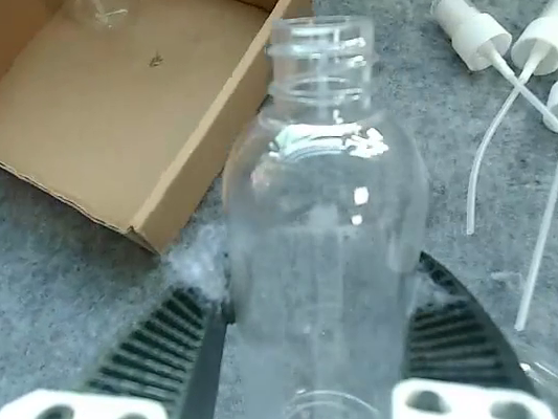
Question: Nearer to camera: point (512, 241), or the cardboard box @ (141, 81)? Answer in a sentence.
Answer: Point (512, 241) is nearer the lens.

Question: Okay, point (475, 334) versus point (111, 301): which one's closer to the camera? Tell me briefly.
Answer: Point (475, 334), it seems.

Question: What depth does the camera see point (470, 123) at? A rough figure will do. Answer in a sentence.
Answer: Point (470, 123) sits about 23 cm away.

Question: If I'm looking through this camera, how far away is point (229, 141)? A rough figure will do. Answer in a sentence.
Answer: I'd estimate 22 cm.

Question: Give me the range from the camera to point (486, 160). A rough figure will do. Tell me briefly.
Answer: Roughly 23 cm.

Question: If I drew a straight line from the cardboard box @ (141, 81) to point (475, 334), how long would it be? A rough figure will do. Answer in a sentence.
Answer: I'd say 22 cm.

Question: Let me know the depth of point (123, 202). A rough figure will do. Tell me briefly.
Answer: Roughly 23 cm.

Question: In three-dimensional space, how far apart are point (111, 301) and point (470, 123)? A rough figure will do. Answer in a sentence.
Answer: My estimate is 19 cm.

